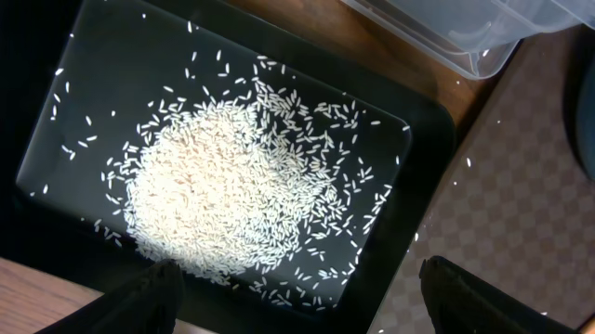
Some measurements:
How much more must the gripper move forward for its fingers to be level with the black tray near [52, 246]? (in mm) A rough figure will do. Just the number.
83

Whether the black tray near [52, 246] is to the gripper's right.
No

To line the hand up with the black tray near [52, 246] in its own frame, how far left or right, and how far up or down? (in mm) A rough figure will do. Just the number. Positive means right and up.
-163, -62

